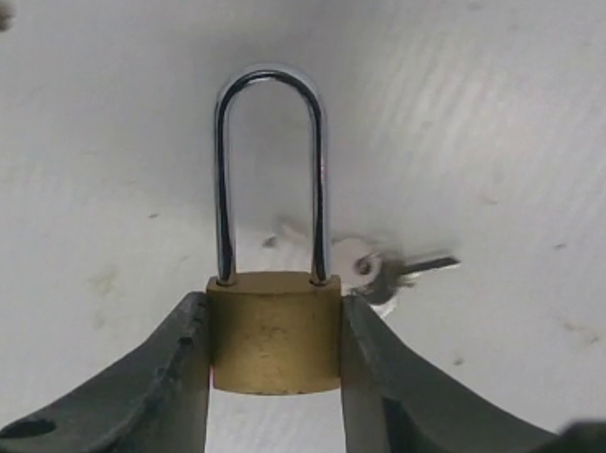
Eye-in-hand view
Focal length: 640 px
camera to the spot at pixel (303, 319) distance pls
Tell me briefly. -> The spot at pixel (303, 319) has a depth from the camera of 135mm.
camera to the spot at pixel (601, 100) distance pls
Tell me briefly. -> The spot at pixel (601, 100) has a depth from the camera of 176mm.
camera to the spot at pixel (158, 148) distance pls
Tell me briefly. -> The spot at pixel (158, 148) has a depth from the camera of 180mm.
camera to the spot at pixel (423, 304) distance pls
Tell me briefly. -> The spot at pixel (423, 304) has a depth from the camera of 198mm.
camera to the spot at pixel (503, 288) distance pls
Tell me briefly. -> The spot at pixel (503, 288) has a depth from the camera of 196mm.
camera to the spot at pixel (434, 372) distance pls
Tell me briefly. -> The spot at pixel (434, 372) has a depth from the camera of 98mm.
